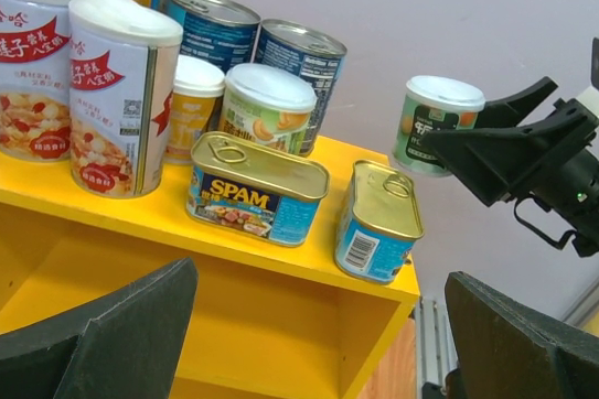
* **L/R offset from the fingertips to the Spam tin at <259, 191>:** Left 4.5 cm
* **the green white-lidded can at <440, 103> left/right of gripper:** Right
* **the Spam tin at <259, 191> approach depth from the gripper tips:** 12.5 cm
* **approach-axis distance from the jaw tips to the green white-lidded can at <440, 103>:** 21.4 cm
